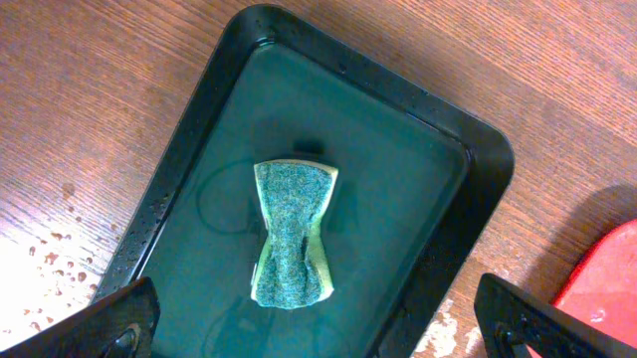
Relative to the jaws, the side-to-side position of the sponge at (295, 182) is 1.4 cm to the left.
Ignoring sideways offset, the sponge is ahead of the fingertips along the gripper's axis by 10.8 cm.
